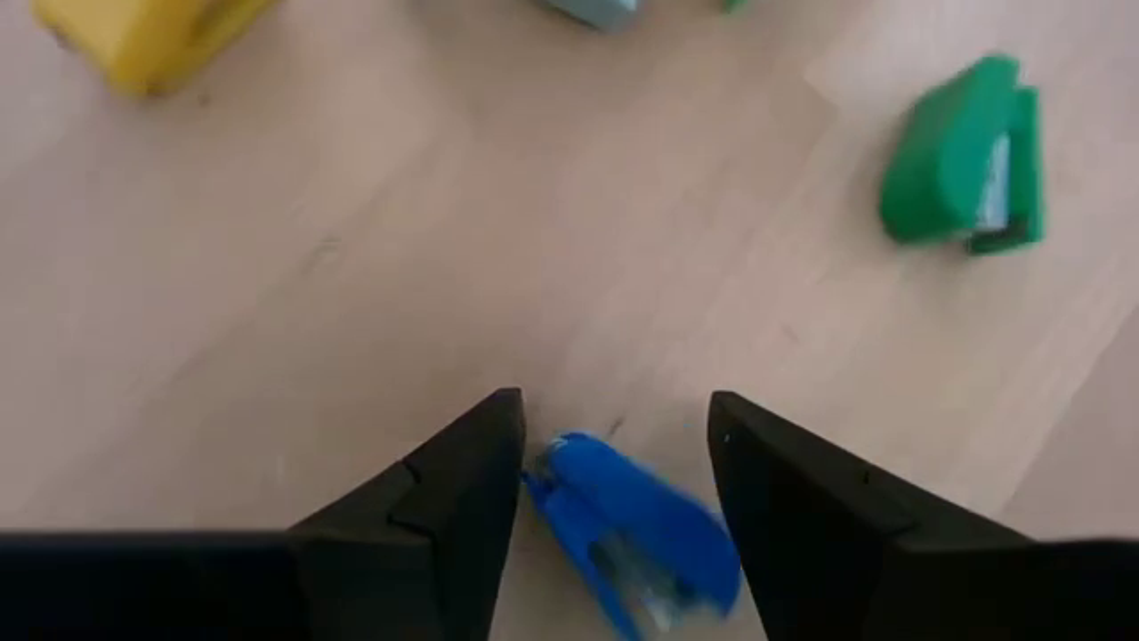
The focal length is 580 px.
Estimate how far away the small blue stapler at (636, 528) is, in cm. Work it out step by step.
Real span ≈ 2.3 cm
Edge pixels: (578, 568), (686, 496)
Span in pixels = √((686 − 578)² + (568 − 496)²) = 130 px
Distance = focal length × real span ÷ span in pixels = 580 × 2.3 ÷ 130 = 10.3 cm
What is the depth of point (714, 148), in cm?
12.3
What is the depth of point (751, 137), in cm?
12.5
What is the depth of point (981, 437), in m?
0.124
